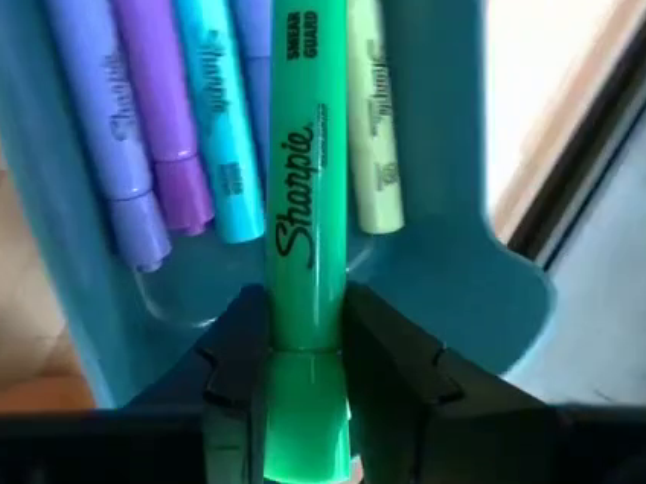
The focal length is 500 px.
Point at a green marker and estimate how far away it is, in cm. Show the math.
Position in the image: (308, 174)
Edges: (268, 215), (346, 215)
Size in the image = 346 − 268 = 78 px
Physical size ≈ 1.5 cm
Depth = focal length × physical size / size in the image = 500 × 1.5 / 78 = 9.6 cm
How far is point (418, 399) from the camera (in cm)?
6.1
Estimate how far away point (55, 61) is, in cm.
14.6
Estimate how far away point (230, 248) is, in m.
0.193
